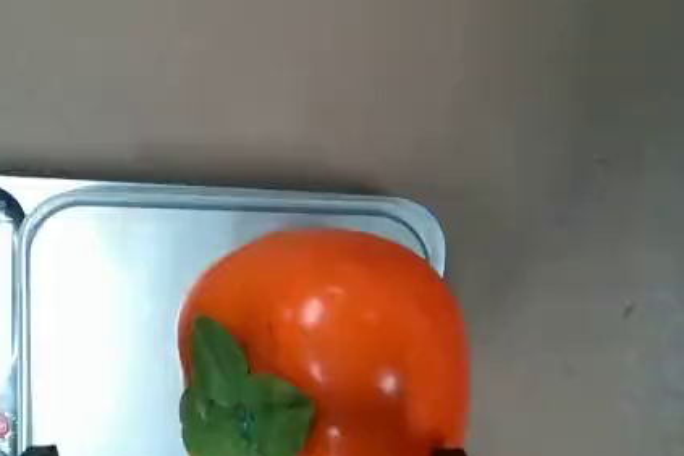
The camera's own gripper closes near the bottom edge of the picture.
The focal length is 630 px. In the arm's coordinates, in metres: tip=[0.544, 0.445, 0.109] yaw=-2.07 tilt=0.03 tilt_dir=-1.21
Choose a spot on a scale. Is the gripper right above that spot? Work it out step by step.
Scale: at (91, 379)
Going straight down, the gripper lands at: (250, 453)
Gap right in the picture ≈ -0.060 m
Gap up in the picture ≈ -0.003 m
Picture right, in the arm's axes = (cos(yaw), sin(yaw)) = (cos(-2.07), sin(-2.07)) = (-0.479, -0.878)
Picture up, in the arm's axes = (-sin(yaw), cos(yaw)) = (0.878, -0.479)
Move = gap right * picture right + gap up * picture up = -0.060 * (-0.479, -0.878) + (-0.003) * (0.878, -0.479) = (0.026, 0.054) m
New position = tip + move = (0.544, 0.445) + (0.026, 0.054) = (0.570, 0.499) m
Length of the move = sqrt(0.026^2 + 0.054^2) = 0.060 m
Lined up (within 0.02 m)? 0.060 >= 0.02, so no
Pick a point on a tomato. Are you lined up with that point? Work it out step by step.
Tomato: at (324, 385)
Going straight down, the gripper lands at: (250, 453)
Gap right in the picture ≈ 0.018 m
Gap up in the picture ≈ 0.021 m
Picture right, in the arm's axes = (cos(yaw), sin(yaw)) = (cos(-2.07), sin(-2.07)) = (-0.479, -0.878)
Picture up, in the arm's axes = (-sin(yaw), cos(yaw)) = (0.878, -0.479)
Move = gap right * picture right + gap up * picture up = 0.018 * (-0.479, -0.878) + 0.021 * (0.878, -0.479) = (0.010, -0.026) m
New position = tip + move = (0.544, 0.445) + (0.010, -0.026) = (0.554, 0.419) m
Length of the move = sqrt(0.010^2 + (-0.026)^2) = 0.028 m
Lined up (within 0.02 m)? 0.028 >= 0.02, so no
